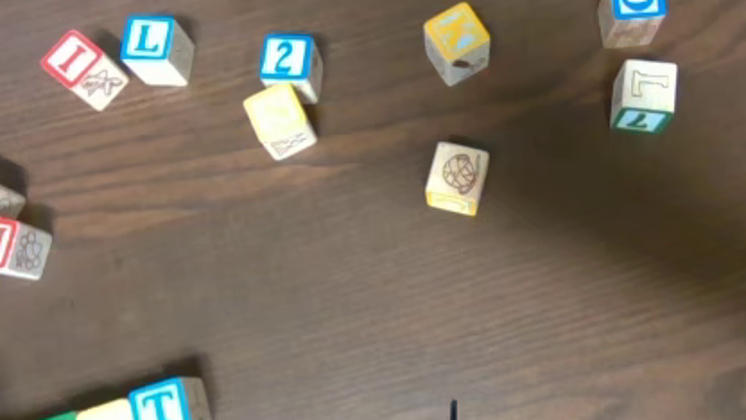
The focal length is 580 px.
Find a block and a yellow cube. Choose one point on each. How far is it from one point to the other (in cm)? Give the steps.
Block: at (458, 42), depth ≈ 34.4 cm
Yellow cube: at (275, 108), depth ≈ 34.0 cm
Gap across the image ≈ 11.5 cm
Depth gap = 34.4 - 34.0 = 0.4 cm
Straight-line distance = √(gap across the image² + depth gap²) = √(11.5² + 0.4²) = 11.5 cm
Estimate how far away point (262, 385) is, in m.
0.344
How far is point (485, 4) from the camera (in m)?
0.381
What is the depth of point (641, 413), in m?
0.331
